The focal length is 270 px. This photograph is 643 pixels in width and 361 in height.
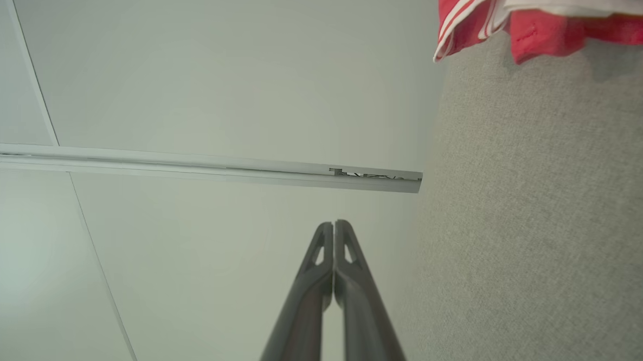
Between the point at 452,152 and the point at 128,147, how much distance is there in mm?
817

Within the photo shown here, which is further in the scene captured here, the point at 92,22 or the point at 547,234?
the point at 92,22

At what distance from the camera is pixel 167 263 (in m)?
0.880

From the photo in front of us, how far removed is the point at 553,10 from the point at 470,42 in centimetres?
7.3

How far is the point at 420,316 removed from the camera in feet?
1.100

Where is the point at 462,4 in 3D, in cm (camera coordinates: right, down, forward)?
(8.4, -10.6, 16.4)

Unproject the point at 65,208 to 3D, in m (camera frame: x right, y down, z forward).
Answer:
(-0.810, 0.087, 0.836)

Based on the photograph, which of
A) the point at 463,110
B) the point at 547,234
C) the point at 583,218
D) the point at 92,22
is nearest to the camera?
the point at 583,218

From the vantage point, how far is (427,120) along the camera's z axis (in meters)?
0.699

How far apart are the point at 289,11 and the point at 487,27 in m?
0.573

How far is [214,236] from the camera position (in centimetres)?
84.1

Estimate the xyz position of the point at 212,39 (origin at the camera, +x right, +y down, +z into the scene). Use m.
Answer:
(-0.256, -0.330, 0.655)

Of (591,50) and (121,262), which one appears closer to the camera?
(591,50)

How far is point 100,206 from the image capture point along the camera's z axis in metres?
0.818

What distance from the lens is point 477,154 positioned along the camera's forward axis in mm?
250

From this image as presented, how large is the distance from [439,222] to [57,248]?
120.7 cm

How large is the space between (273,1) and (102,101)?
0.505 meters

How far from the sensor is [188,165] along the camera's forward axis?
769mm

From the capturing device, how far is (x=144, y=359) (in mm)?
1018

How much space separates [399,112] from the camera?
0.698m

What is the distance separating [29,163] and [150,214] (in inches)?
14.74

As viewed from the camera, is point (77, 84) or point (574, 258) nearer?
point (574, 258)

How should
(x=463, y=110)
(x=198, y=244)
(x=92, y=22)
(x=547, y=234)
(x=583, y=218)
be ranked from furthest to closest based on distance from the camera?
1. (x=198, y=244)
2. (x=92, y=22)
3. (x=463, y=110)
4. (x=547, y=234)
5. (x=583, y=218)
